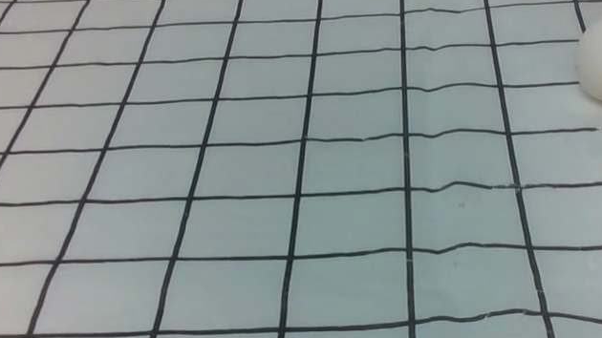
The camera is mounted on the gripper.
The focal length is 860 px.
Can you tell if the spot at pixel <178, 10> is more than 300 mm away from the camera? Yes.
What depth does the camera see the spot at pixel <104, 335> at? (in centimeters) The depth is 30.0 cm.
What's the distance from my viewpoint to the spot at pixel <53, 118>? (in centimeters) Maybe 41.1 cm.
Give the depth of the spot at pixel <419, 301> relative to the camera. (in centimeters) Maybe 29.9 cm.
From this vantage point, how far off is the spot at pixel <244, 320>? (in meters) Roughly 0.300 m from the viewpoint.
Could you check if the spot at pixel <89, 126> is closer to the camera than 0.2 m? No.
